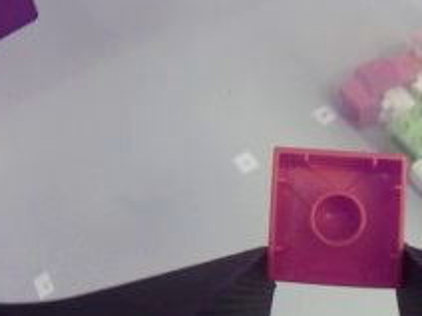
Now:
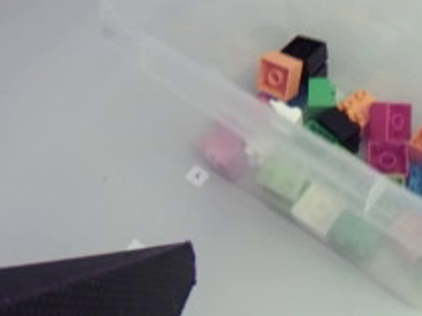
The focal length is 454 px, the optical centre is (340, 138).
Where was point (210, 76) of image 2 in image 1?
[418, 3]
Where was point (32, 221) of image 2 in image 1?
[141, 110]
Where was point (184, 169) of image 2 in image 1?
[311, 106]
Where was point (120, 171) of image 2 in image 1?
[246, 92]
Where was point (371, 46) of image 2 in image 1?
out of view
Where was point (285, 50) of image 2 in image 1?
out of view
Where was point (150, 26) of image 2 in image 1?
out of view
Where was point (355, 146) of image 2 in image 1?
out of view
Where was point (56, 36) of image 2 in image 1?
out of view
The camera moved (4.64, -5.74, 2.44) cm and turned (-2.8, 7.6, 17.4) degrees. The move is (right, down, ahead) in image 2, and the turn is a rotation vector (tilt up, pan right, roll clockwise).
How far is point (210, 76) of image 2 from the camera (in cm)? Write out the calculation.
Same point in image 1: (418, 3)
Lens distortion: too large to triangulate
Depth by eye ≈ 20.1 cm
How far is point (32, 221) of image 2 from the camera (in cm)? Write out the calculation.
Same point in image 1: (141, 110)
Lens distortion: too large to triangulate
Depth by eye ≈ 34.8 cm
